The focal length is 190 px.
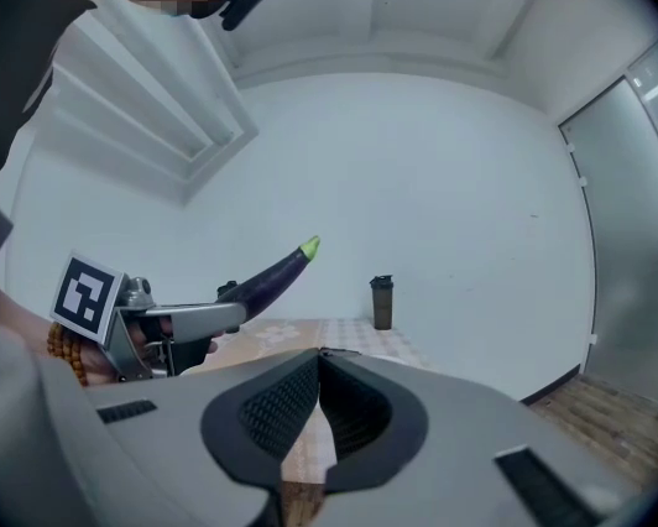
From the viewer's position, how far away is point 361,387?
0.234ft

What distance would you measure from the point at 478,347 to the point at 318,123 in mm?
1526

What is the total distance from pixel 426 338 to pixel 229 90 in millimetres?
1591

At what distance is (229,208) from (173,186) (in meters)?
0.46

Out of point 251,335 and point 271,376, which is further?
point 251,335

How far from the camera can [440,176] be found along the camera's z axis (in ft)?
2.81

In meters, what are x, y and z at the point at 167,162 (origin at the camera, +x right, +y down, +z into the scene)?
(-0.959, -0.597, 0.798)

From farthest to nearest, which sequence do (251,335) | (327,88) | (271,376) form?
(327,88)
(251,335)
(271,376)

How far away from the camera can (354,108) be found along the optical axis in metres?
0.85

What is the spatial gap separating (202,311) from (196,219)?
3.223 feet

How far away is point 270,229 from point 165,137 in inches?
35.31

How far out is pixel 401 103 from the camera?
85.5 centimetres

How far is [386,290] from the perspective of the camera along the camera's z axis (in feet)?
2.16

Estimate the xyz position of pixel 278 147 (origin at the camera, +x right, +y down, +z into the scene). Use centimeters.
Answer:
(-25.9, -60.7, 85.6)

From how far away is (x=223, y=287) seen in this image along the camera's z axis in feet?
2.23

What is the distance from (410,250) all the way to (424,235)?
0.11 meters

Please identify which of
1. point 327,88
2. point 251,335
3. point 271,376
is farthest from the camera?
point 327,88

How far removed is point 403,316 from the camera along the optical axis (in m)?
0.86

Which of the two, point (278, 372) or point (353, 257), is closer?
point (278, 372)

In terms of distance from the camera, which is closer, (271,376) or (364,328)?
(271,376)

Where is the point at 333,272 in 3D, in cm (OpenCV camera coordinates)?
(2.0, 4.3, 85.8)

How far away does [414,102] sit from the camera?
856 millimetres

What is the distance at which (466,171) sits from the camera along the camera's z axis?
857 mm
